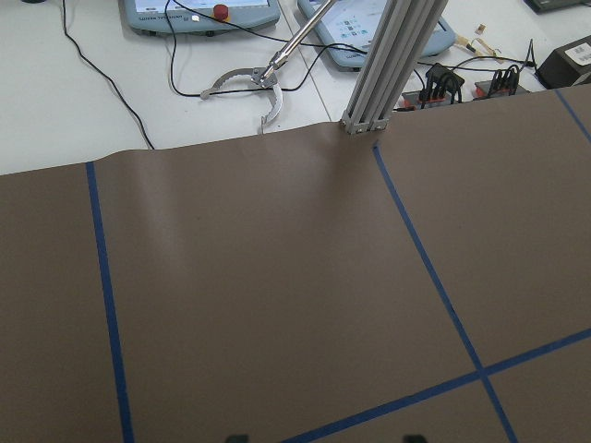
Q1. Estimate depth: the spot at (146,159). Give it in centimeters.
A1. 58.2 cm

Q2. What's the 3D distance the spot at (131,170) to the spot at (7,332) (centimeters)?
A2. 23.7 cm

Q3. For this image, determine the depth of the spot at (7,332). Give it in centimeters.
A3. 45.8 cm

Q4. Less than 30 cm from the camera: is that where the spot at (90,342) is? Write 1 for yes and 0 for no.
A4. 0

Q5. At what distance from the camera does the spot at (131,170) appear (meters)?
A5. 0.571 m

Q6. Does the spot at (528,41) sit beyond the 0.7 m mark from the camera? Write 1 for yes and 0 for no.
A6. 1

